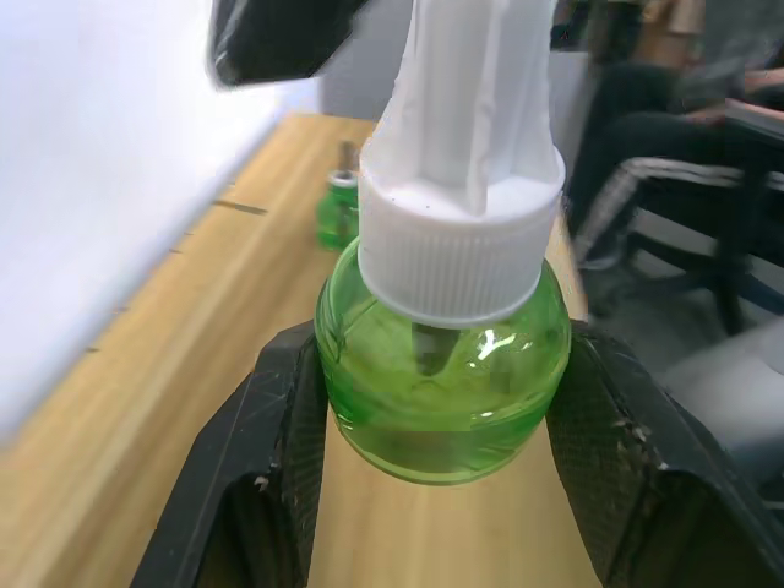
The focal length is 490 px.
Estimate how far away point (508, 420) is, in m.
0.074
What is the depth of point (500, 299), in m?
0.062
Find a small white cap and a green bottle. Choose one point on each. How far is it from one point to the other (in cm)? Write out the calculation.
Small white cap: at (461, 164), depth: about 5.6 cm
Green bottle: at (445, 336), depth: about 6.6 cm
Gap across the image: about 2.1 cm
Depth gap = 6.6 - 5.6 = 1.0 cm
Total distance = sqrt(gap across the image^2 + depth gap^2) = sqrt(2.1^2 + 1.0^2) = 2.3 cm
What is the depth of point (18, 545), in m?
0.200
